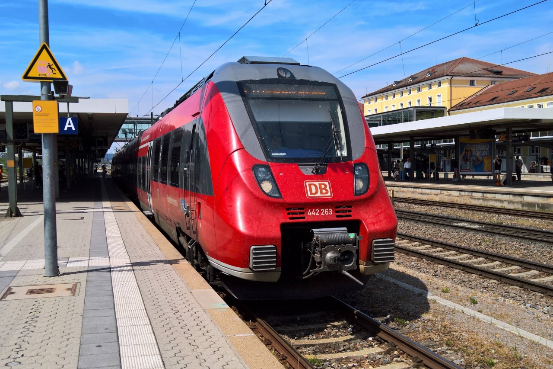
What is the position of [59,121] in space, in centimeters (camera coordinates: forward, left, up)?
(1647, 728, 211)

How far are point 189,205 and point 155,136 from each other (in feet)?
18.3

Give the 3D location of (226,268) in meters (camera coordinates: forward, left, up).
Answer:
(5.62, 0.57, -0.97)

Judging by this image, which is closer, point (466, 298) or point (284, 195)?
point (284, 195)

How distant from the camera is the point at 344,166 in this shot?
5957mm

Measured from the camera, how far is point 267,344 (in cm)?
521

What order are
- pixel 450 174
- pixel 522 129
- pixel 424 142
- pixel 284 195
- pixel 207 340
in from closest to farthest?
pixel 207 340
pixel 284 195
pixel 522 129
pixel 424 142
pixel 450 174

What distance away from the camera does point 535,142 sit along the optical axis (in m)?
40.8

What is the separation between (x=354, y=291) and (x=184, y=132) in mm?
3699

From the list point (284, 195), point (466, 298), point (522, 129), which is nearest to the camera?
point (284, 195)

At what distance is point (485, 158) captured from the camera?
28.1m

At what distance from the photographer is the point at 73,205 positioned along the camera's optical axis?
20.3 metres

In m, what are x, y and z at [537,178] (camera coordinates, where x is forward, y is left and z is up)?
(37.62, -20.06, 0.43)

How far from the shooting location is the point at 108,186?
37.8 metres

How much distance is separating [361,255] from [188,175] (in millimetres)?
2904

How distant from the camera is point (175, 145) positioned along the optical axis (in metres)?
8.75

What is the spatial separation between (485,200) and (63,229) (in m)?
16.1

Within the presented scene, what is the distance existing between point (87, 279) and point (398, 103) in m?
74.7

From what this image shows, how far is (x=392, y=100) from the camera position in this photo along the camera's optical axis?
78.6m

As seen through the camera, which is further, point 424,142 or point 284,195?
point 424,142

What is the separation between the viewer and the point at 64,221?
14.3m

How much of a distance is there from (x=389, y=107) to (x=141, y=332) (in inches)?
3063

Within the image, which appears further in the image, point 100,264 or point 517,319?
point 100,264
